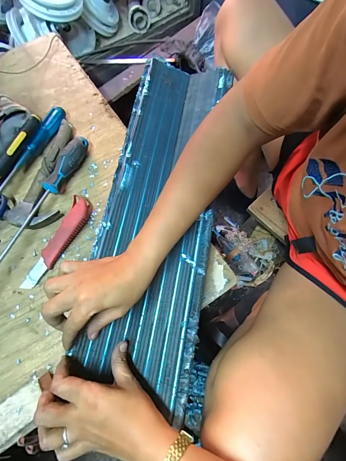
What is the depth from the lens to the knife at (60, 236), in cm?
40.2
